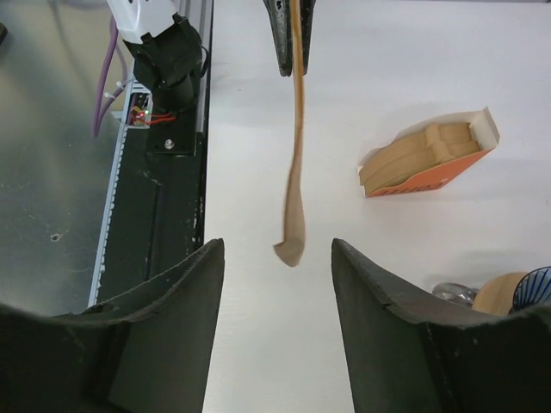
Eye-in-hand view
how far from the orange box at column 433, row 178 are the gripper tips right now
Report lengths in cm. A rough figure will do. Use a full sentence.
From the end effector fingertips to the orange box at column 433, row 178 it is 38cm.
